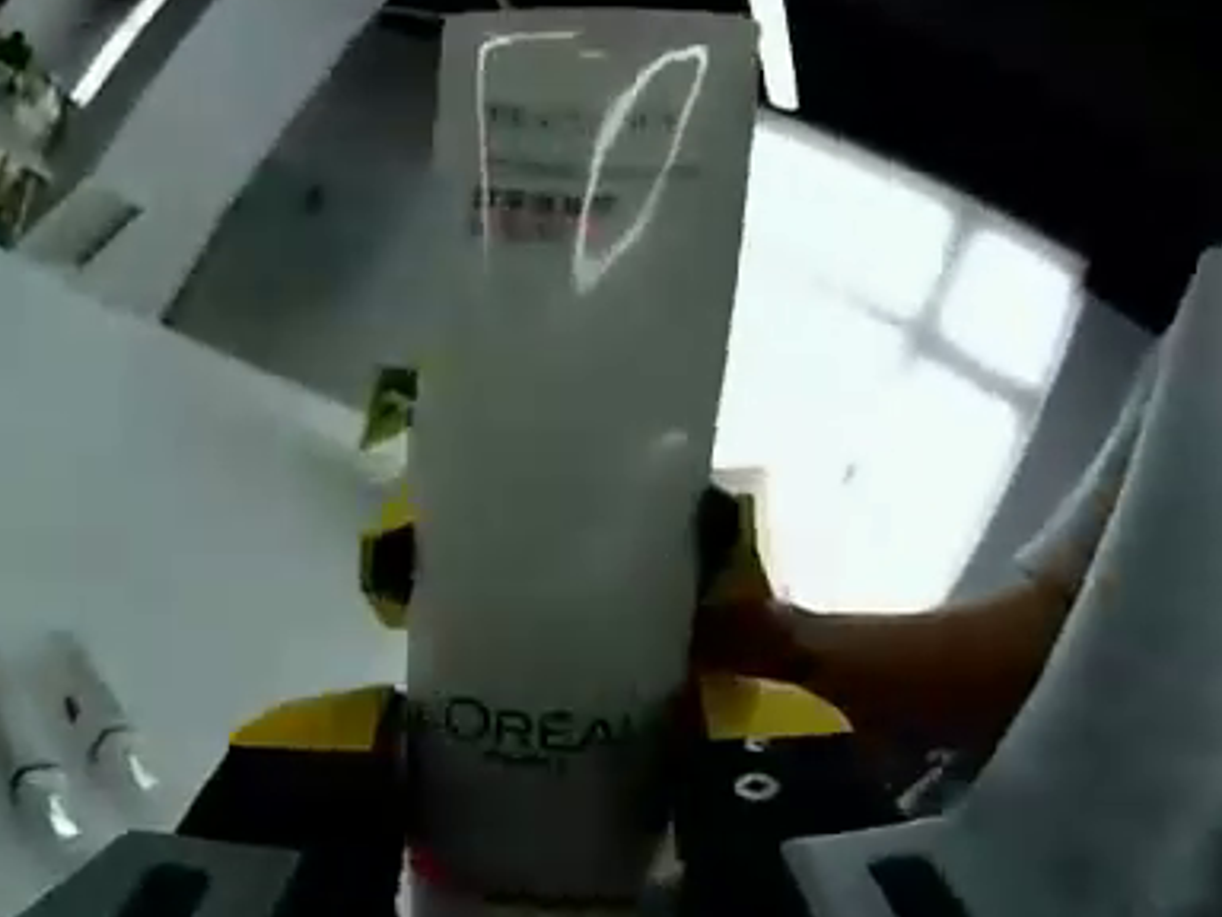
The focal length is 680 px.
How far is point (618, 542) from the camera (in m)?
0.09
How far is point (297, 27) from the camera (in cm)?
259.6
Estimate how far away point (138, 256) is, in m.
2.57
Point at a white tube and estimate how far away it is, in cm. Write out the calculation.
Pixel: (593, 128)
Opposite edges: (415, 441), (707, 463)
Span in pixels = √((707 - 415)² + (463 - 441)²) = 293 px
Physical span ≈ 4.0 cm
Distance from the camera = focal length · physical span / span in pixels = 680 · 4.0 / 293 = 9.3 cm
